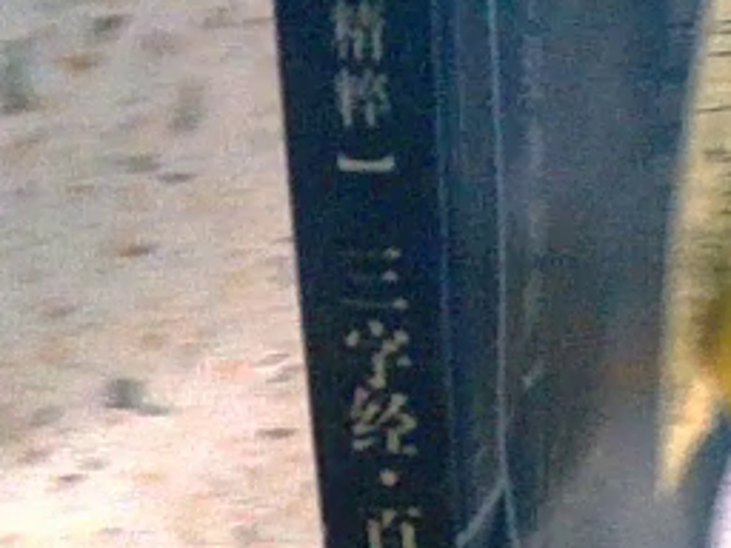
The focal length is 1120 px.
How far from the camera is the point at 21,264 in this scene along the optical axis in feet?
0.339

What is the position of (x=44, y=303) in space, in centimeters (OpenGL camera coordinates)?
(-2.8, -0.3, -10.6)

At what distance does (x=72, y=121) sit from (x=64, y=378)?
0.024 meters

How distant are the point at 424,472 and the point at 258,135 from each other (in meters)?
0.061

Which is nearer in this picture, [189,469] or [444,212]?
[444,212]

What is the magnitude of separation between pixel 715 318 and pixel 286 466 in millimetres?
72

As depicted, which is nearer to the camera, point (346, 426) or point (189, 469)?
point (346, 426)

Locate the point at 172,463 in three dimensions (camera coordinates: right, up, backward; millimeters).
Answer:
(-20, -20, -120)

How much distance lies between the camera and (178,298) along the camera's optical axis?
11.4cm

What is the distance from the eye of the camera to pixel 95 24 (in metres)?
0.101

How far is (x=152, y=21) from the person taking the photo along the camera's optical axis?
104 millimetres

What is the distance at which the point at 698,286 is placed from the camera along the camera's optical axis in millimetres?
156

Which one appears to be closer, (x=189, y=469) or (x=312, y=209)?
(x=312, y=209)

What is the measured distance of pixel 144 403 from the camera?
116mm

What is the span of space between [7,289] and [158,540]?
3.4cm

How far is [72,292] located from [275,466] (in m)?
0.034

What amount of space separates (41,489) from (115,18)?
4.4 cm

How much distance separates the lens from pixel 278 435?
12.8 centimetres

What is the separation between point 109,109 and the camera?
0.341 feet

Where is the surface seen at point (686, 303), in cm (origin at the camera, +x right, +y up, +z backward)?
(4.6, -0.4, -15.4)

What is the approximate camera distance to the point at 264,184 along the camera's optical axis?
0.117 meters
